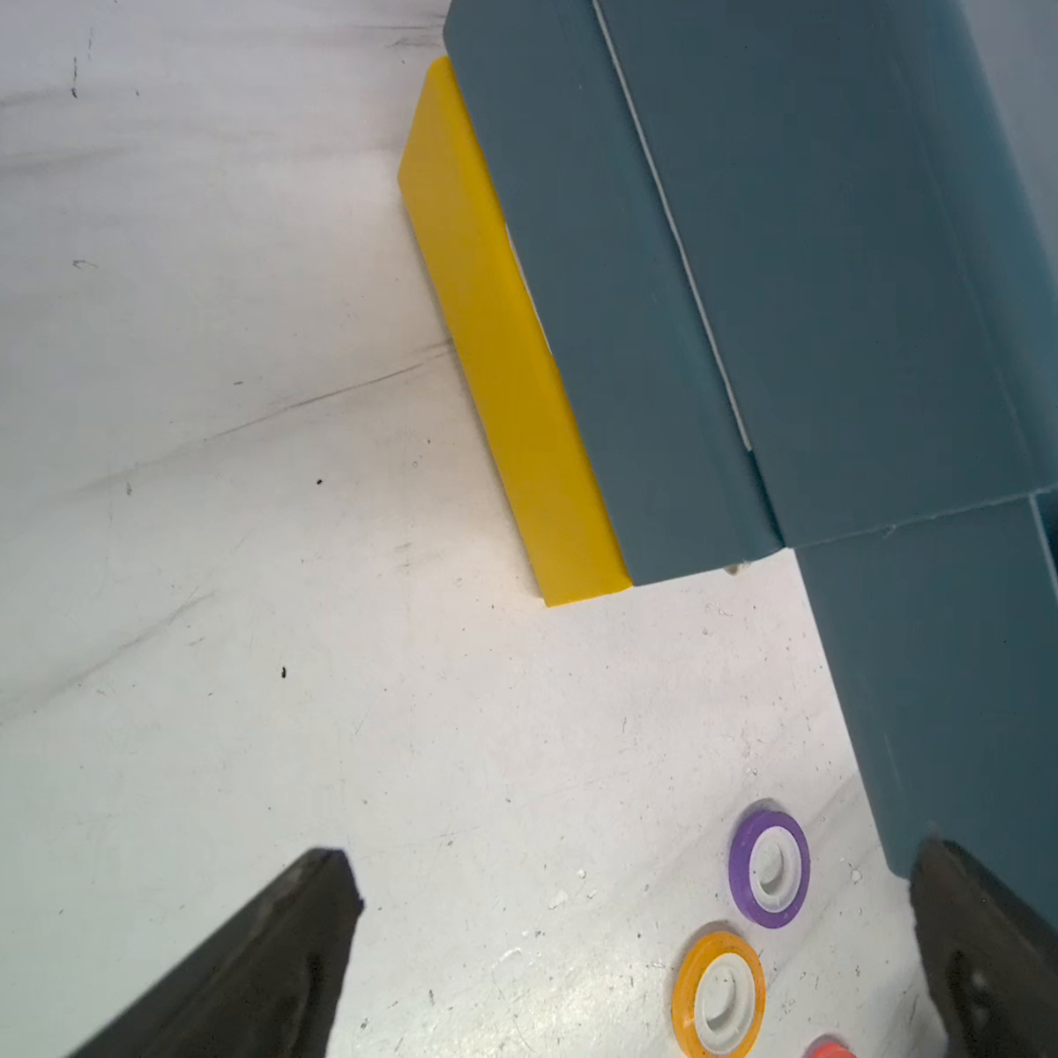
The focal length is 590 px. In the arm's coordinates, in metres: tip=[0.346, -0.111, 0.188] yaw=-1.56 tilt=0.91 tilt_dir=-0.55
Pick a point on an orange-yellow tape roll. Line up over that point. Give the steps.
Orange-yellow tape roll: pixel (723, 986)
Where the gripper would land: (363, 767)
Error right in the picture: about 0.188 m
Error up in the picture: about -0.110 m
Picture right, in the arm's axes = (cos(yaw), sin(yaw)) = (cos(-1.56), sin(-1.56)) = (0.011, -1.000)
Picture up, in the arm's axes = (-sin(yaw), cos(yaw)) = (1.000, 0.011)
Move = error right * picture right + error up * picture up = 0.188 * (0.011, -1.000) + (-0.110) * (1.000, 0.011) = (-0.108, -0.189) m
Goal = tip + move = (0.346, -0.111) + (-0.108, -0.189) = (0.238, -0.300) m
Length of the move = sqrt((-0.108)^2 + (-0.189)^2) = 0.218 m
Already lined up (within 0.02 m)? 0.218 >= 0.02, so no
